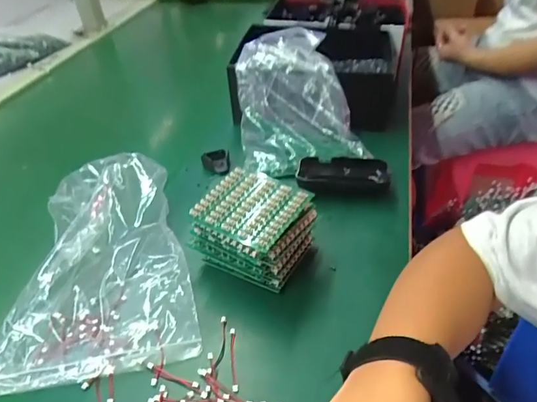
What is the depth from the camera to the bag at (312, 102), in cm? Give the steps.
Edges: (261, 36), (293, 175)
True size parallel to the image plane ≈ 19.2 cm
Apparent size = sqrt((293 - 261)^2 + (175 - 36)^2) = 143 px
Focal length ≈ 420 px
Distance = focal length * true size / apparent size = 420 * 19.2 / 143 = 56.4 cm
